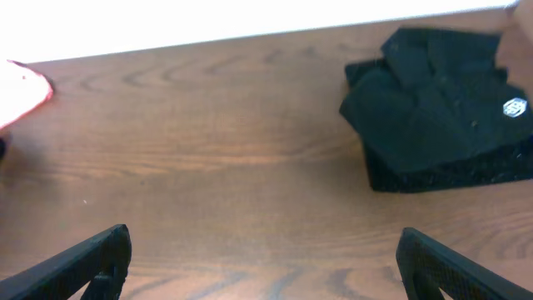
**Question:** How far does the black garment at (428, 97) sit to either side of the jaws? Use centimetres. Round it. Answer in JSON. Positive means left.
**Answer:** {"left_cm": -23}

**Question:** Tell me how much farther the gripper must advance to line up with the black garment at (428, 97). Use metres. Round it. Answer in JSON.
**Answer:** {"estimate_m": 0.30}

